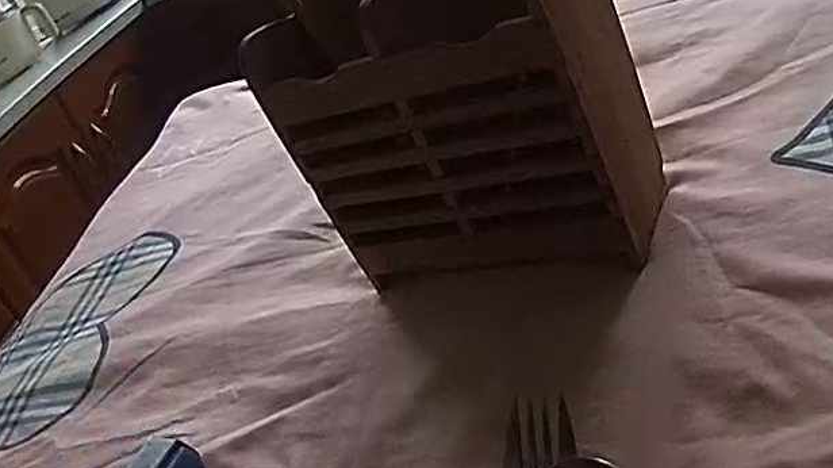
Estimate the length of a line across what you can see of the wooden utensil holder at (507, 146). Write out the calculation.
Actual span ~ 15.5 cm
Edge pixels: (319, 198), (636, 75)
Apparent span = sqrt((636 - 319)**2 + (198 - 75)**2) = 340 px
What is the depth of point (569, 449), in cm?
26.8
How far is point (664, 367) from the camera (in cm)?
29.1
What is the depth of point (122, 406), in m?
0.40
